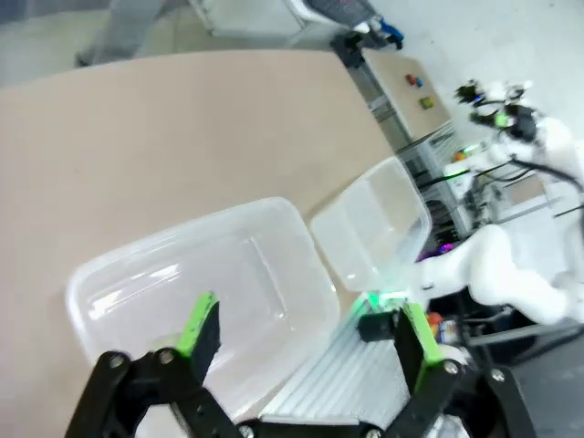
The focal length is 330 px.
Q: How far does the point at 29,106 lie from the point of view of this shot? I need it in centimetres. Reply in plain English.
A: The point at 29,106 has a depth from the camera of 34.0 cm.
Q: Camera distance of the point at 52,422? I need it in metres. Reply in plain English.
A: The point at 52,422 has a depth from the camera of 0.257 m.
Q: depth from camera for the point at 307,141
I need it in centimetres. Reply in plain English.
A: The depth of the point at 307,141 is 71.9 cm.
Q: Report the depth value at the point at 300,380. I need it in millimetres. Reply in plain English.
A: From where the picture was taken, the point at 300,380 is about 673 mm away.
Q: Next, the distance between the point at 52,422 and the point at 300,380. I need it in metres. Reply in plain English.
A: The distance of the point at 52,422 from the point at 300,380 is about 0.523 m.
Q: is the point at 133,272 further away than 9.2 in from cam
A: Yes.
